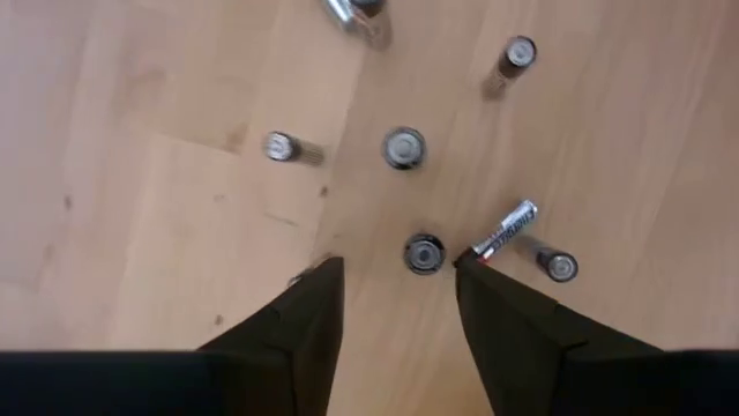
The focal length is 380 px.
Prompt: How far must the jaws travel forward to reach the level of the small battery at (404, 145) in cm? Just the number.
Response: 2.3

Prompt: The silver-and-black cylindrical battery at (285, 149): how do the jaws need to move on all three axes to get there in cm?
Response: left: 4.0, up: 3.1 and forward: 3.3

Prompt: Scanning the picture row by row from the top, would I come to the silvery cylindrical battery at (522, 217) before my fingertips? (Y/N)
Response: Y.

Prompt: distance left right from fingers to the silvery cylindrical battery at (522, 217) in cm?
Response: right: 5.2

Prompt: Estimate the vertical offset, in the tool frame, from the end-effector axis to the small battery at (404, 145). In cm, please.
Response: up: 3.5

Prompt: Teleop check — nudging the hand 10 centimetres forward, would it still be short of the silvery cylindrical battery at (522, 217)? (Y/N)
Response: N.

